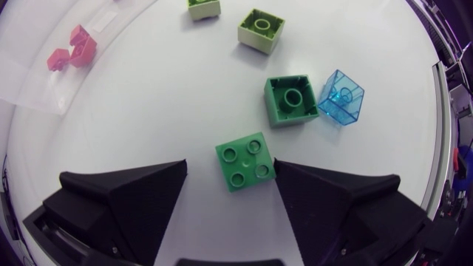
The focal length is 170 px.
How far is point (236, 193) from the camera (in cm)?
11.4
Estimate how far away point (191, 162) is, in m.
0.121
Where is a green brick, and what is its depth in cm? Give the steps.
Location: (245, 160)
Edge pixels: (237, 138), (253, 185)
Span in pixels = sqrt((253 - 237)**2 + (185 - 138)**2) = 50 px
Real span ~ 3.1 cm
Distance from the camera = focal length * real span / span in pixels = 170 * 3.1 / 50 = 10.5 cm
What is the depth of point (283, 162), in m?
0.098
